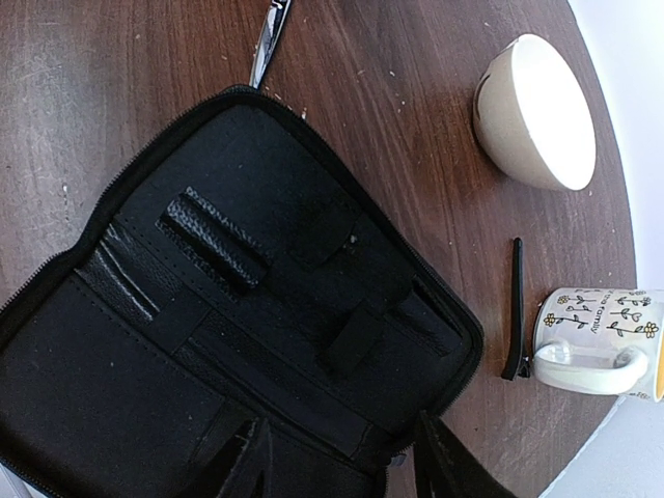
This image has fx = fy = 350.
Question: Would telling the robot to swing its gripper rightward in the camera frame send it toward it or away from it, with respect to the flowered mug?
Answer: toward it

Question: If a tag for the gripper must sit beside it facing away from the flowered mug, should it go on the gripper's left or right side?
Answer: left

